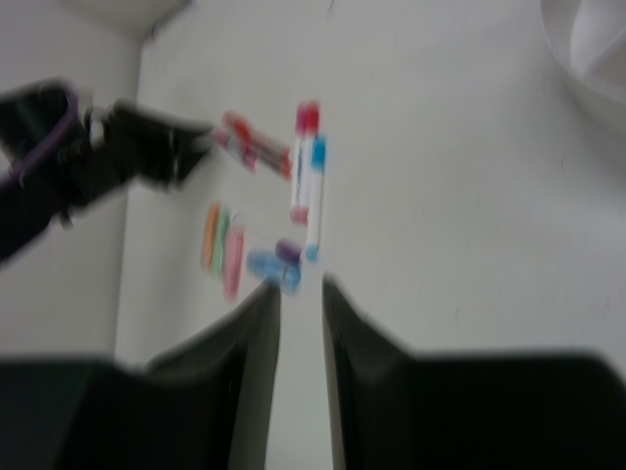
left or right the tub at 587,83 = Right.
